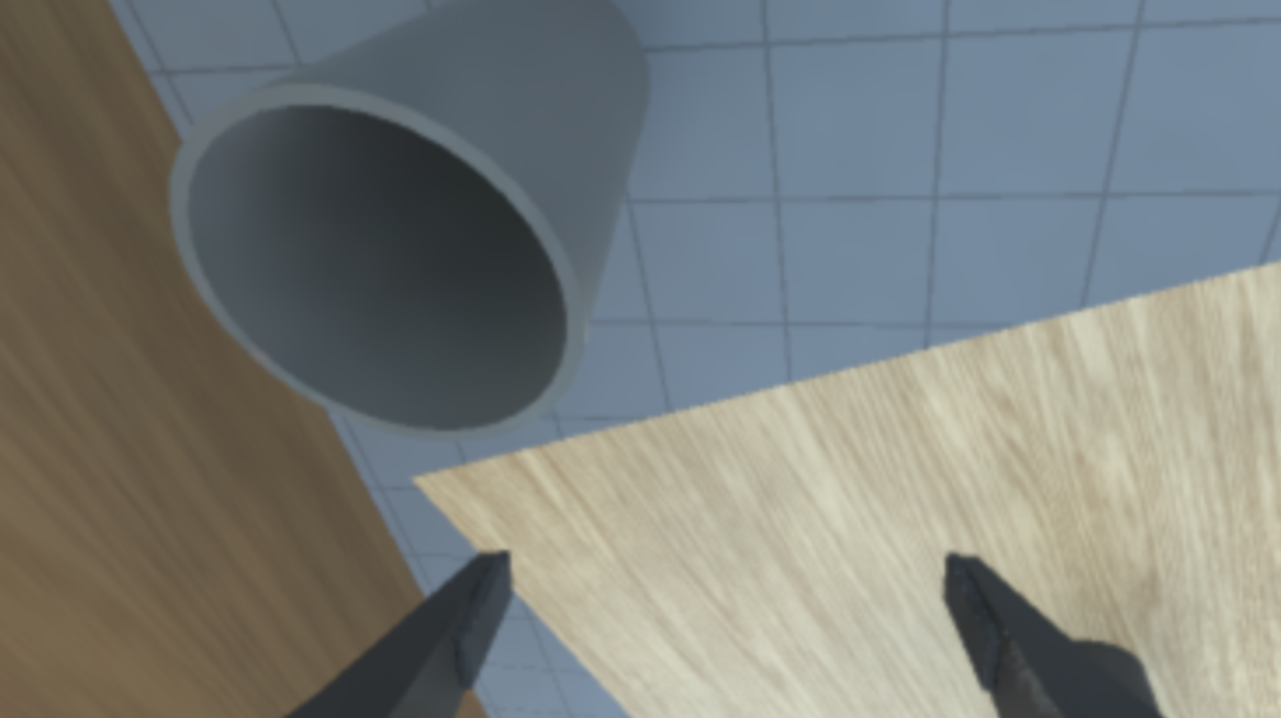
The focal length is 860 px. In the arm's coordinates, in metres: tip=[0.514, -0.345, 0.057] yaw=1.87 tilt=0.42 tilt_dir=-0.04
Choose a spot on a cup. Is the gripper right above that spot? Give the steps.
Cup: at (404, 225)
Spot straight below the gripper: (796, 209)
Offset right in the image ~ -0.084 m
Offset up in the image ~ 0.015 m
Image right, in the arm's axes = (cos(yaw), sin(yaw)) = (cos(1.87), sin(1.87)) = (-0.295, 0.956)
Image up, in the arm's axes = (-sin(yaw), cos(yaw)) = (-0.956, -0.295)
Move = offset right * image right + offset up * image up = -0.084 * (-0.295, 0.956) + 0.015 * (-0.956, -0.295) = (0.010, -0.085) m
Goal = tip + move = (0.514, -0.345) + (0.010, -0.085) = (0.524, -0.430) m
Length of the move = sqrt(0.010**2 + (-0.085)**2) = 0.086 m
Lined up (within 0.02 m)? 0.086 >= 0.02, so no
